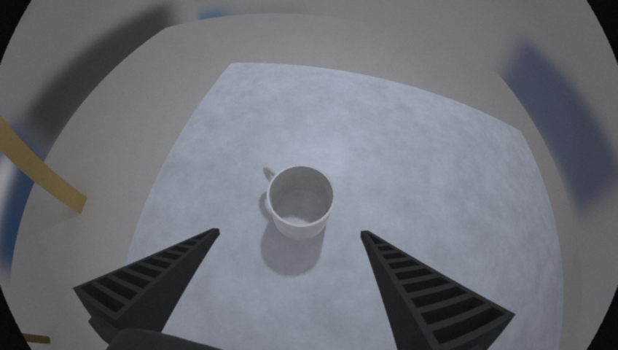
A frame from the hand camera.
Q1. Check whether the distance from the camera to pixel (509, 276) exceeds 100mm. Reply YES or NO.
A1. YES

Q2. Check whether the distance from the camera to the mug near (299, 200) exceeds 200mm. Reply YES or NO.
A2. YES

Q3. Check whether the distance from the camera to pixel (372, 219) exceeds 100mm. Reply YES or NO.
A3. YES

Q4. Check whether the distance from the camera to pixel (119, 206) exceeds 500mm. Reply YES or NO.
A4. YES

